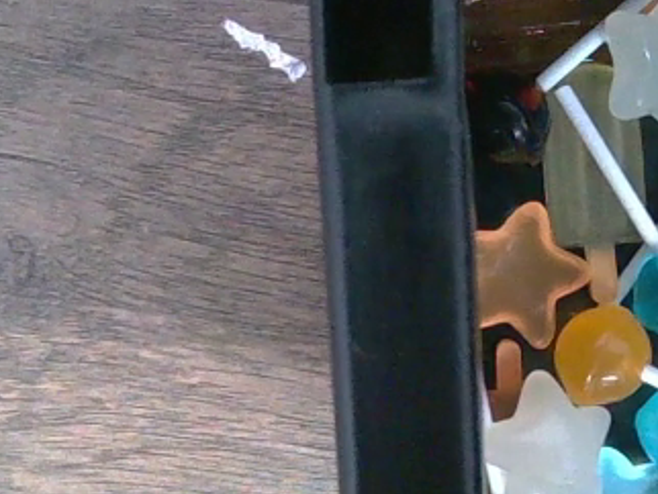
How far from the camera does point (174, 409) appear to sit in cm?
13.7

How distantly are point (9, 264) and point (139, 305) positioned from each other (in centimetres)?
2.3

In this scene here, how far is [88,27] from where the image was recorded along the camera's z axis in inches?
5.35

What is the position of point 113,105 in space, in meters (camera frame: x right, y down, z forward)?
(-0.035, -0.023, 0.136)

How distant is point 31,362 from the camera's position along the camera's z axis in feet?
0.46

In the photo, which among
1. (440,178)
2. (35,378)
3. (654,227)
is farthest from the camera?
(35,378)

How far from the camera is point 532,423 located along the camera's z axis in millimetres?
118

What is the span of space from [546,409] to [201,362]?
57 millimetres

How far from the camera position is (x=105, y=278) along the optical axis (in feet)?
0.45

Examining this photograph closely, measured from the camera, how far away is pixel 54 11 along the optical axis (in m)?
0.14

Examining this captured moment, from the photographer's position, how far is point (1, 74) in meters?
0.14

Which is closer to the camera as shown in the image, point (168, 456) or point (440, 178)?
point (440, 178)

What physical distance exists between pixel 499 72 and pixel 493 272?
0.098 ft

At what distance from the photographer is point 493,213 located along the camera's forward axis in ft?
0.39

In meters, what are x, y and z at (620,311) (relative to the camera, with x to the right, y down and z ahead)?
(0.044, 0.010, 0.117)

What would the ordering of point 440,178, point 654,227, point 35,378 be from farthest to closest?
point 35,378
point 654,227
point 440,178

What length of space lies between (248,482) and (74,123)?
66mm

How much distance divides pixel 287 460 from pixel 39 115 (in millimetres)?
70

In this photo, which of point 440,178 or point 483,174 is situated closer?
point 440,178

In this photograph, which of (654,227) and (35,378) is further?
(35,378)

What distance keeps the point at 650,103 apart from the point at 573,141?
0.043ft

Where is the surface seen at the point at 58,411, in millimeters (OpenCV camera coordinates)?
(-45, 28, 139)

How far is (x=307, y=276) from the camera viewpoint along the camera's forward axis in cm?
13.3
